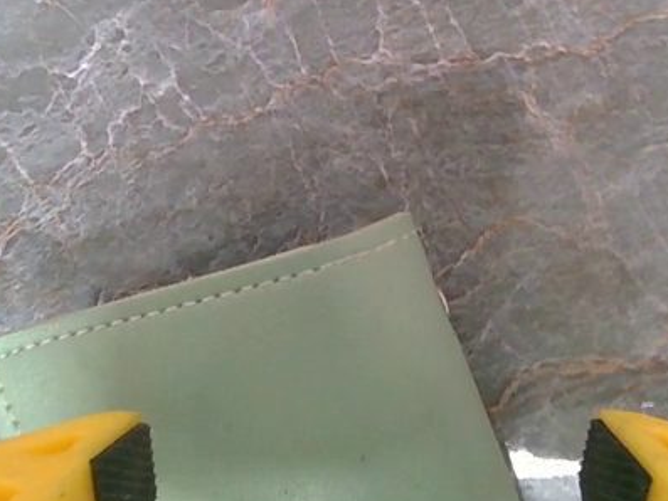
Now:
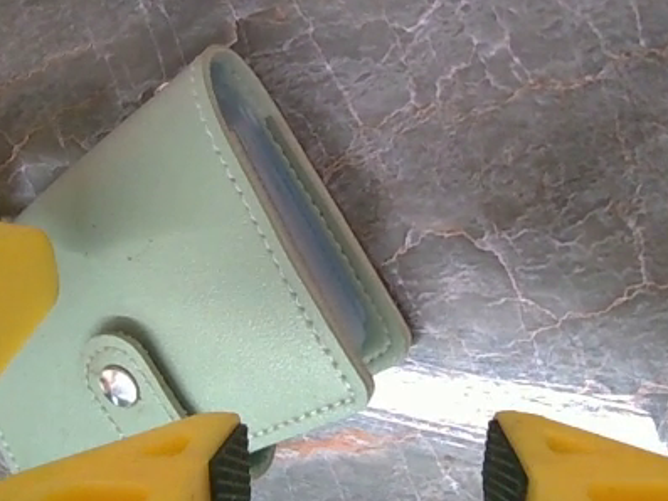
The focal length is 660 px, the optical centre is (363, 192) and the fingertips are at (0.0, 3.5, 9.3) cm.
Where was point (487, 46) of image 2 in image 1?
[154, 86]
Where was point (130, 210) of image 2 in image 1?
out of view
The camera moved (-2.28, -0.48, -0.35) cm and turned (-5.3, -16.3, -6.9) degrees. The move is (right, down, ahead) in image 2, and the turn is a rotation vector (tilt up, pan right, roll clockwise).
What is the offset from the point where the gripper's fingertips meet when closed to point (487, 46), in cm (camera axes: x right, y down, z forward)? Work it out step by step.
Same point in image 1: (154, 86)
Lens distortion: small
With the camera's turn undone = (154, 86) rotated by (5.3, 16.3, 6.9) degrees = (363, 15)
Disparity in x = 363 - 487 = -124 px
Pixels from centre = 363 - 363 = 0 px
Depth = (focal length · move right - pixels from centre · move ahead) / disparity = (660 · (-2.28) - 0 · (-0.35)) / (-124) = (-1504.8 - 0) / (-124) = -1504.8 / (-124) = 12.1 cm
Right of the camera = (x - centre x) · depth / focal length = (487 - 363) · 12.1 / 660 = 2.3 cm
Down from the camera = (y - centre y) · depth / focal length = (46 - 192) · 12.1 / 660 = -2.7 cm
Offset = (right, down, depth) - fingertips = (2.3, -2.7, 12.1) - (0.0, 3.5, 9.3) = (2.3, -6.2, 2.8) cm
Between the fingers? no
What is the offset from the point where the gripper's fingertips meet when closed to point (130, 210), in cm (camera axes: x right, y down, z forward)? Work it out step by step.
Same point in image 1: out of view, so can't triangulate
Depth by eye ≈ 13.4 cm
Right of the camera = (x - centre x) · depth / focal length = (130 - 363) · 13.4 / 660 = -4.7 cm
Down from the camera = (y - centre y) · depth / focal length = (210 - 192) · 13.4 / 660 = 0.4 cm
Offset = (right, down, depth) - fingertips = (-4.7, 0.4, 13.4) - (0.0, 3.5, 9.3) = (-4.7, -3.1, 4.1) cm
Between the fingers? no
